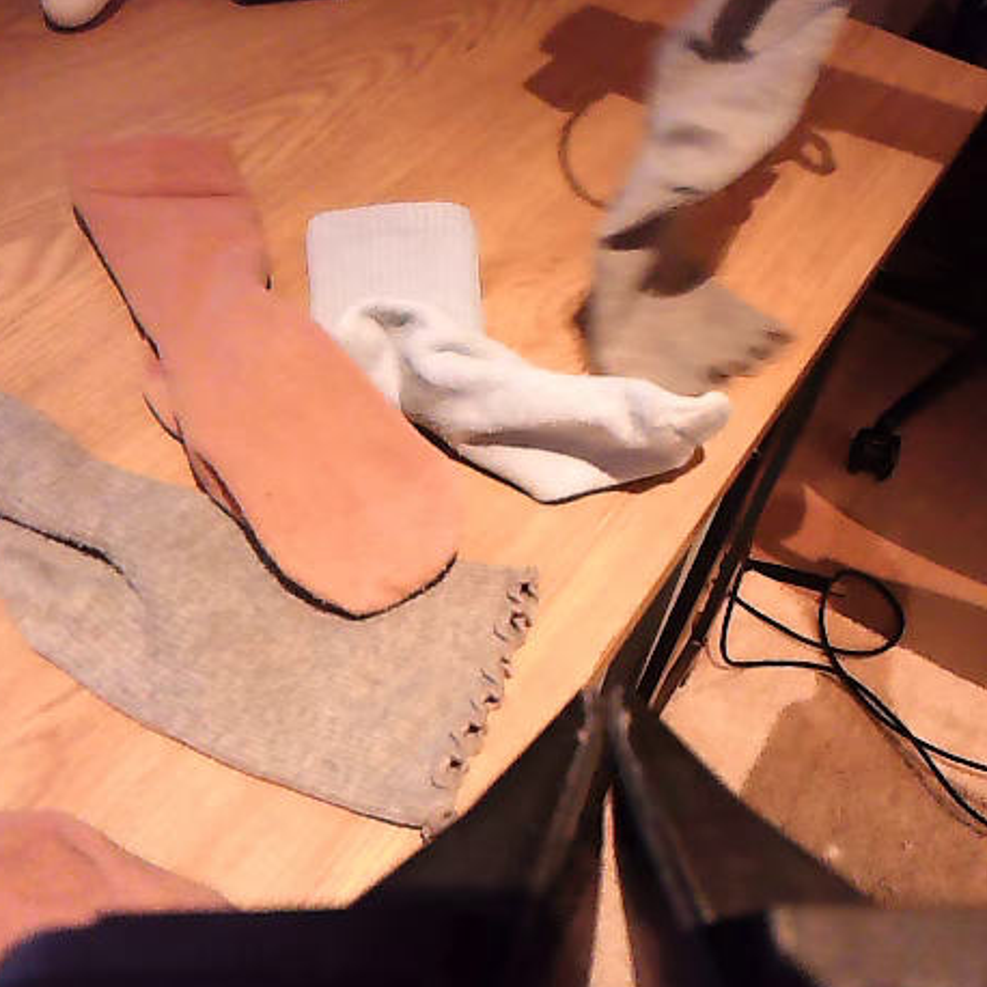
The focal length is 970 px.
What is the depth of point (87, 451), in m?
0.325
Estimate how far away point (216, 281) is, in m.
0.362
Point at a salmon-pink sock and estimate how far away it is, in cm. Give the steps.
Location: (279, 410)
Opposite edges: (175, 419), (313, 322)
Apparent size = sqrt((313 - 175)^2 + (419 - 322)^2) = 169 px
Physical size: about 5.4 cm
Distance = focal length * physical size / apparent size = 970 * 5.4 / 169 = 31.0 cm
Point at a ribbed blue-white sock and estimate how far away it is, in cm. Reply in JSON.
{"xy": [494, 391], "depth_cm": 32.9}
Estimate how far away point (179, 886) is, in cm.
22.1
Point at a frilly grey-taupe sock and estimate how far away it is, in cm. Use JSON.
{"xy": [192, 604], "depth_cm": 28.9}
